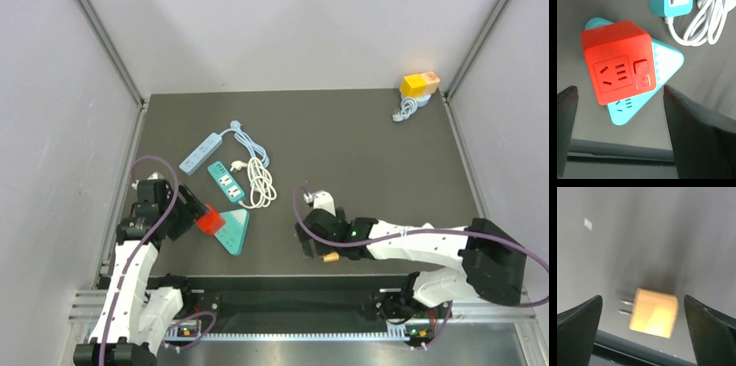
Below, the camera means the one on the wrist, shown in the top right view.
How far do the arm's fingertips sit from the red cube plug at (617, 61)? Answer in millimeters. about 28 millimeters
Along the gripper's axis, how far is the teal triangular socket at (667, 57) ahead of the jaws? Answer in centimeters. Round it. about 9 centimeters
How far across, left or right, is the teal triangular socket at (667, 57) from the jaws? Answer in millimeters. right 62 millimeters
